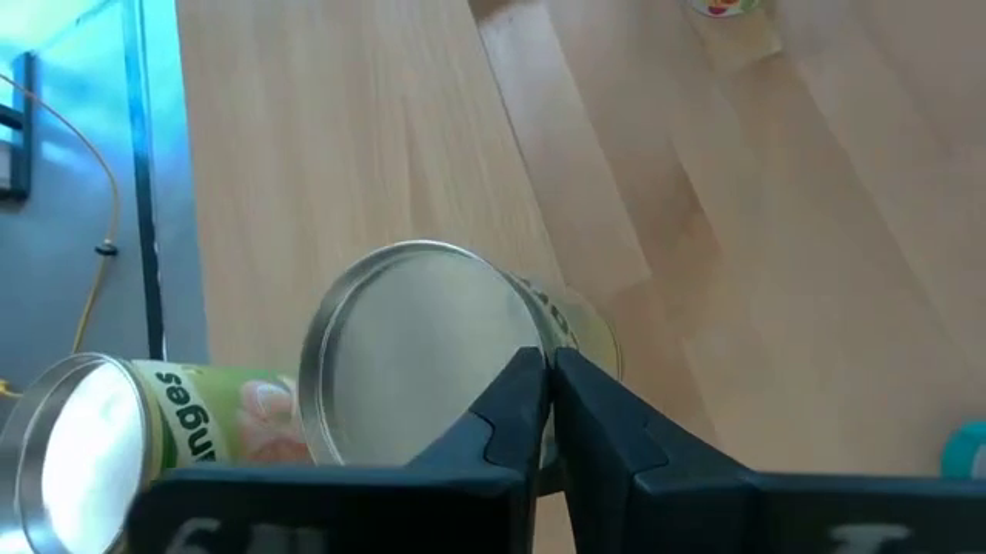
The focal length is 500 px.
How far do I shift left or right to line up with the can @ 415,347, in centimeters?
About 3.1cm left, I think.
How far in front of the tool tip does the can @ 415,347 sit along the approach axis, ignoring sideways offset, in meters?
0.016m.
